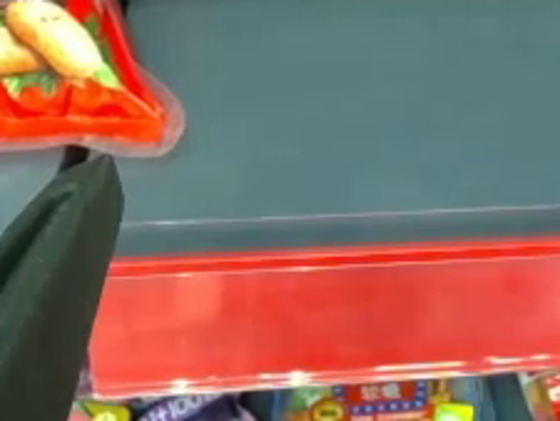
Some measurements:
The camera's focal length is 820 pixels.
How much distance lies between point (262, 148) and point (401, 108), point to point, in centimeters?
Answer: The distance is about 4.8 centimetres.
Which is closer to where the photo was taken from, point (270, 75) or point (556, 200)?
Answer: It's point (556, 200).
Is point (401, 108) more distant from the camera than 40 centimetres? Return a boolean.
Answer: False
If I'm looking through this camera, how far away is point (454, 163), in centimeters?
Answer: 24.2 centimetres.
Quick one: depth of point (319, 160), in centimeters?
Answer: The depth is 24.8 centimetres.
Taking 49 centimetres as the threshold, is point (262, 148) beyond it from the camera? Return a boolean.
Answer: False
depth of point (130, 173)
(Unit: centimeters)
Answer: It's 25.0 centimetres away.
